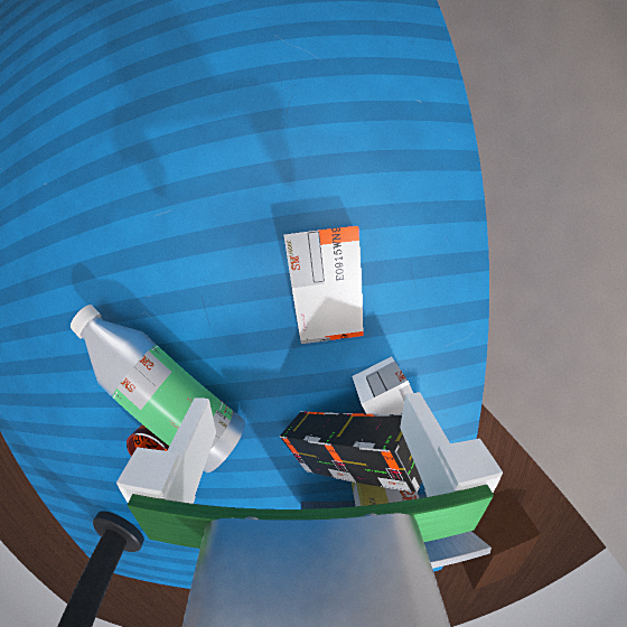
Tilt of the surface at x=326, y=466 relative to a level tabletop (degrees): 40
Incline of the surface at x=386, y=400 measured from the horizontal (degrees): 0
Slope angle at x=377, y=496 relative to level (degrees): 90
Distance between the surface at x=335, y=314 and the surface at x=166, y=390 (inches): 6.1
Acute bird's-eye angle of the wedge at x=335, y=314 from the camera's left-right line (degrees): 83
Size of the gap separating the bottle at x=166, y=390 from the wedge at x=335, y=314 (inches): 3.5
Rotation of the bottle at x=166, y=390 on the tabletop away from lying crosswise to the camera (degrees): 45
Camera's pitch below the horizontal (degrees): 75
